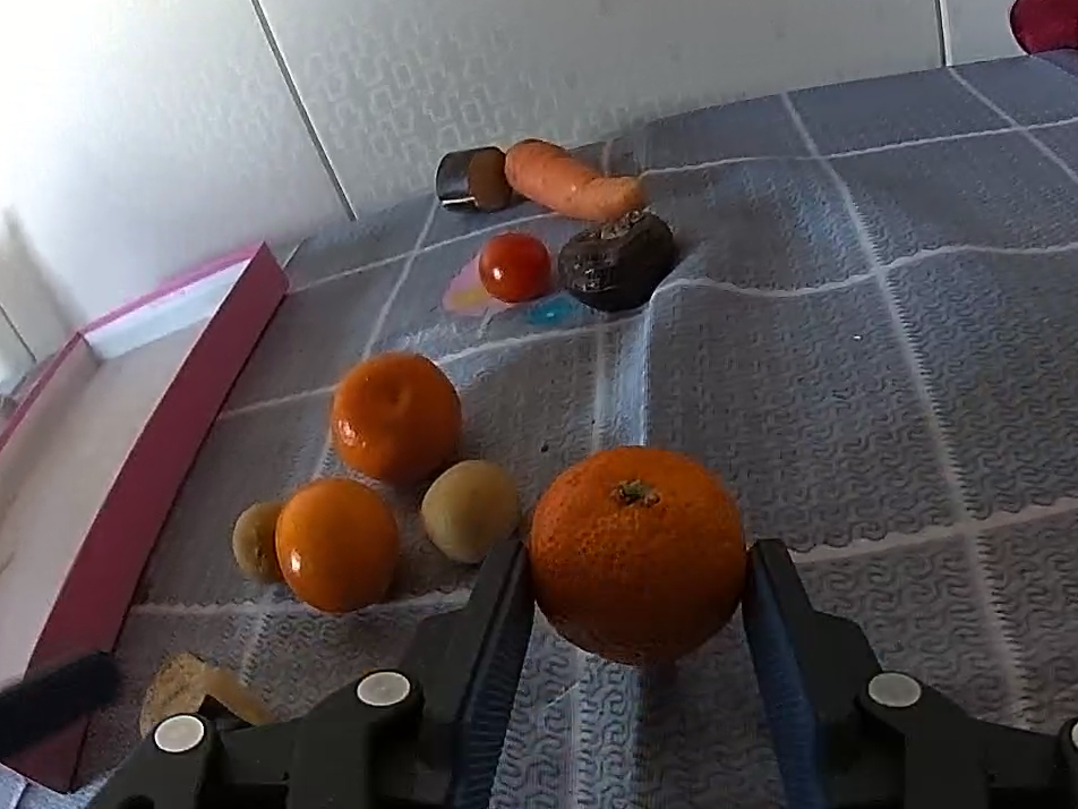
### how wide the dark fruit at x=609, y=267 is?
Probably around 4.3 cm.

### Which sits in front relative to the camera, the tomato or the carrot?
Looks like the tomato.

